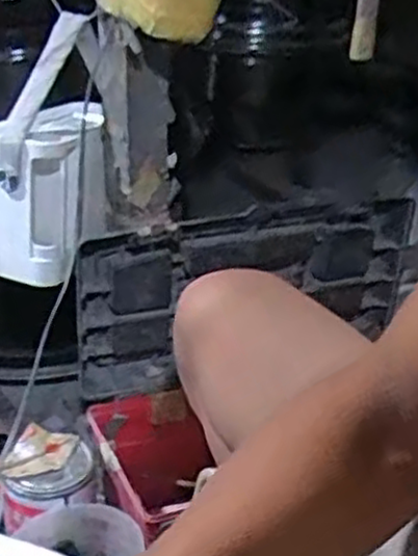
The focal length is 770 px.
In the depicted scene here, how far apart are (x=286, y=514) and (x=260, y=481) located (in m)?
0.020

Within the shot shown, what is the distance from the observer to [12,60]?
0.947 meters

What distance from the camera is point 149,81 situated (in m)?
0.770

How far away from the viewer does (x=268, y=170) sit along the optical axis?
188.3cm

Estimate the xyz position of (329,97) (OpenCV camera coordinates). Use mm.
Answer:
(274, -414, 1884)

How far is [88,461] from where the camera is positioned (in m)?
0.807

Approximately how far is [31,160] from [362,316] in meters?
0.472

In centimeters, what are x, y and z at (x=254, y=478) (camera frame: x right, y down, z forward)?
(2.2, 10.0, 38.0)

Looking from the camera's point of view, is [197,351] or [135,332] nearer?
[197,351]

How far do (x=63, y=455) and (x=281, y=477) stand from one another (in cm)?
49.1

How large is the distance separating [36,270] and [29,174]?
0.340ft

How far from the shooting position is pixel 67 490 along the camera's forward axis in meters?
0.780

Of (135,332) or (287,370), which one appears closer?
(287,370)

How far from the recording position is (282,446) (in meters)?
0.382

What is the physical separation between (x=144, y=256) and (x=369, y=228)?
0.289 metres

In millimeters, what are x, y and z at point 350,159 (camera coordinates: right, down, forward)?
(344, -286, 1986)

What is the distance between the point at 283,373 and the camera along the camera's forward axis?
0.577m

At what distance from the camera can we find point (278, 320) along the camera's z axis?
22.53 inches

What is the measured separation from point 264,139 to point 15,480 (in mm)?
1225

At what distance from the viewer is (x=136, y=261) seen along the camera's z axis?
825 millimetres
